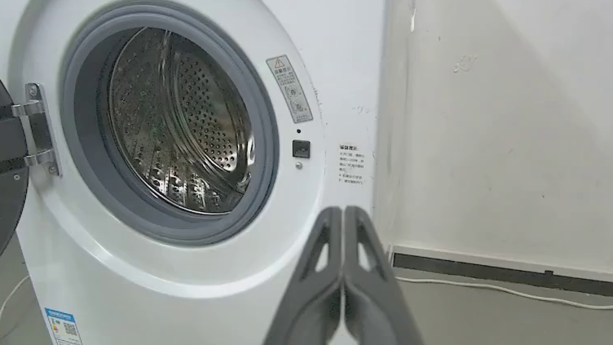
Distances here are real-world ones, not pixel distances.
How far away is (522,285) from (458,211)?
25.3cm

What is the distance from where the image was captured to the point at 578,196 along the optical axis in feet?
2.871

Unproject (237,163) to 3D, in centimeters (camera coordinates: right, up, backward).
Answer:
(-16.0, 2.2, -95.3)

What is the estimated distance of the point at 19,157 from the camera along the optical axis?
594 mm

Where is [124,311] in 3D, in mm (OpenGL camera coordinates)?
(-304, -232, -673)

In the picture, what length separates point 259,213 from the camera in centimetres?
55.5

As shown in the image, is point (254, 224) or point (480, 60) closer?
point (254, 224)

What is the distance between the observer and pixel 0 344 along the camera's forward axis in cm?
84.9

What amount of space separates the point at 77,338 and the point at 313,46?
2.255 feet

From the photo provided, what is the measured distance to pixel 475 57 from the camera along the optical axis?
34.04 inches

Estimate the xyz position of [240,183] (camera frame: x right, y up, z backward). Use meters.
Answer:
(-0.155, -0.025, -0.968)

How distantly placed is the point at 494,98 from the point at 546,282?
486 mm

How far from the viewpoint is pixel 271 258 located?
1.844ft

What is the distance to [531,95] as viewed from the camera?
85.0cm

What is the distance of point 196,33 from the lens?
0.493m

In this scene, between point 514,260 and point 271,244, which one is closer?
point 271,244

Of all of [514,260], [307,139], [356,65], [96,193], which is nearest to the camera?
[356,65]

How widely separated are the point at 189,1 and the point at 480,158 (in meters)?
0.720

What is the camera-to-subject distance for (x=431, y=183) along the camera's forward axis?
97.8 centimetres

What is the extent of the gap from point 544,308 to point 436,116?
1.732ft

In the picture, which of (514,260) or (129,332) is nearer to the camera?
(129,332)

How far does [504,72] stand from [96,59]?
77.7cm

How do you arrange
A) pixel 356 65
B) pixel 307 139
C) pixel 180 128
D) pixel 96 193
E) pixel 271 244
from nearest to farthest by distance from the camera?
pixel 356 65
pixel 307 139
pixel 271 244
pixel 96 193
pixel 180 128
